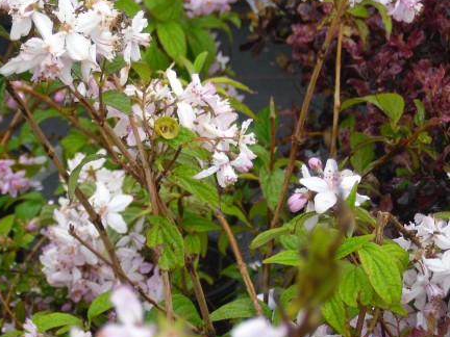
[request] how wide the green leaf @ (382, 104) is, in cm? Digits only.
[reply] 1.4
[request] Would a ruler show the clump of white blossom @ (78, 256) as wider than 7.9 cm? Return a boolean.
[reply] false
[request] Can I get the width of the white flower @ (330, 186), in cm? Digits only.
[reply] 2.5
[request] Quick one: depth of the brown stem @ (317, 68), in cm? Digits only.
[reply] 46.5
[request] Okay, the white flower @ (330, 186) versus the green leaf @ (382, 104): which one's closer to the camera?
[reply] white flower
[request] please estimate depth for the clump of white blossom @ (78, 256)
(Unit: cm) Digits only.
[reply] 51.7
